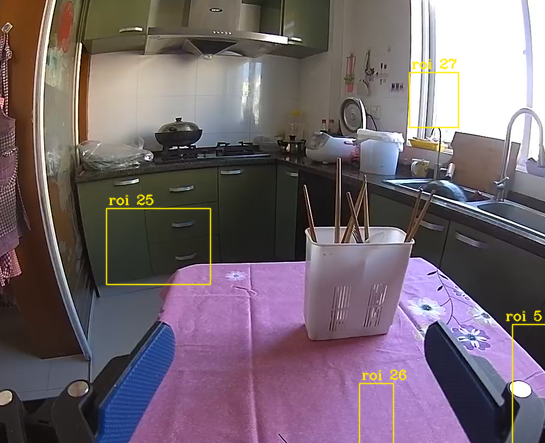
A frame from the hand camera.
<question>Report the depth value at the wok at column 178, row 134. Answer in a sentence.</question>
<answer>The camera sees the wok at column 178, row 134 at a depth of 181.1 cm.</answer>
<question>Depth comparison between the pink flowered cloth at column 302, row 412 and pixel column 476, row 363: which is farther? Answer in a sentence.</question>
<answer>Of the pink flowered cloth at column 302, row 412 and pixel column 476, row 363, the one with the larger depth is the pink flowered cloth at column 302, row 412.</answer>
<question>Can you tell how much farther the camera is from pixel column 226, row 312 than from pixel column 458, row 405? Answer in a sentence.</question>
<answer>The depth of pixel column 226, row 312 minus the depth of pixel column 458, row 405 comes out to 42.0 cm.</answer>
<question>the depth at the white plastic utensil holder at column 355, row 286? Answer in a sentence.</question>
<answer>Looking through the camera, the white plastic utensil holder at column 355, row 286 is about 38.7 cm away.</answer>
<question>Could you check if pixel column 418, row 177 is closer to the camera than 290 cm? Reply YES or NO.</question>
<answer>YES</answer>
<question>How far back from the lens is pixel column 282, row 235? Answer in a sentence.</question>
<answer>Pixel column 282, row 235 appears at a camera distance of 203.9 cm.</answer>
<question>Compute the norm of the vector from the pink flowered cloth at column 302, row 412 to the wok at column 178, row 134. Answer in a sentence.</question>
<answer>The pink flowered cloth at column 302, row 412 and the wok at column 178, row 134 sit about 180.7 cm from each other.</answer>
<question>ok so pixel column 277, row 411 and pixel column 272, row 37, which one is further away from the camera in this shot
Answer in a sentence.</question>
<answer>Ranking pixel column 277, row 411 and pixel column 272, row 37 by depth, the farther comes out as pixel column 272, row 37.</answer>
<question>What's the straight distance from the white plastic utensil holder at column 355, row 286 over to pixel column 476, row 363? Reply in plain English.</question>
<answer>Straight-line distance, the white plastic utensil holder at column 355, row 286 to pixel column 476, row 363: 32.2 cm.</answer>
